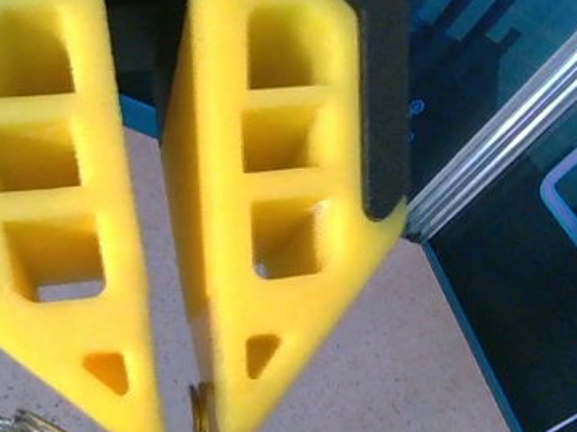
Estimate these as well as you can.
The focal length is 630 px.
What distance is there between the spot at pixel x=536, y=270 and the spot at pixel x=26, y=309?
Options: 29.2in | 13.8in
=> 29.2in
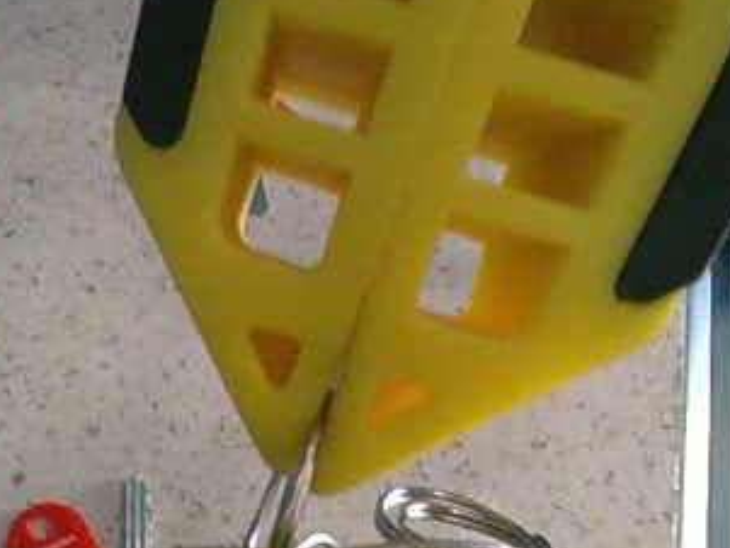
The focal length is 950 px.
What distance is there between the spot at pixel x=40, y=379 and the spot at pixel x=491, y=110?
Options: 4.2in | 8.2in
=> 8.2in
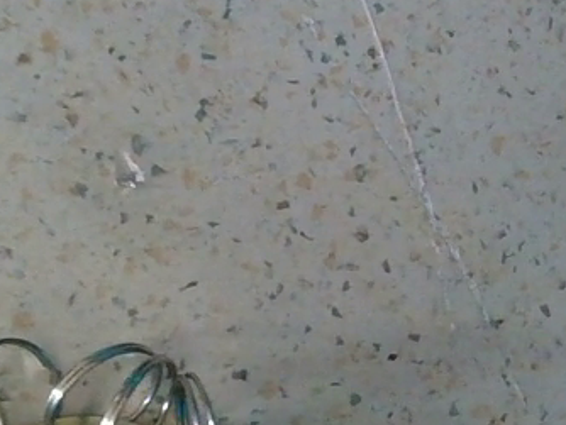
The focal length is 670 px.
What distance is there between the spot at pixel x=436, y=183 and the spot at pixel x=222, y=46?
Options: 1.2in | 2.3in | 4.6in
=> 2.3in
